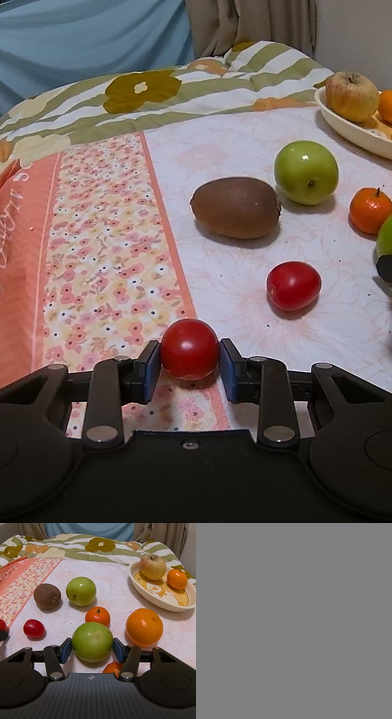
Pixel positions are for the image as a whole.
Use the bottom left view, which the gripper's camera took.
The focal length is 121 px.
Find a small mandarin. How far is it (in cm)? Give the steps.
Location: (97, 616)
Edge pixels: (86, 613), (110, 618)
Span in the image = sqrt((110 - 86)**2 + (618 - 613)**2) = 25 px
Physical span ~ 3.8 cm
Depth = focal length * physical span / span in the image = 121 * 3.8 / 25 = 18.4 cm
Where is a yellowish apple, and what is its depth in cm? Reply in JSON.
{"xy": [153, 567], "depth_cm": 24.6}
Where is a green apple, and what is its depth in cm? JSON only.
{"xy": [92, 641], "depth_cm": 12.0}
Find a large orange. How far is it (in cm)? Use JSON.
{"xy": [144, 627], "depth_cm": 15.1}
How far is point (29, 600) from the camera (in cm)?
24.3
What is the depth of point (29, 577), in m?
0.308
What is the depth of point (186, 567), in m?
0.951
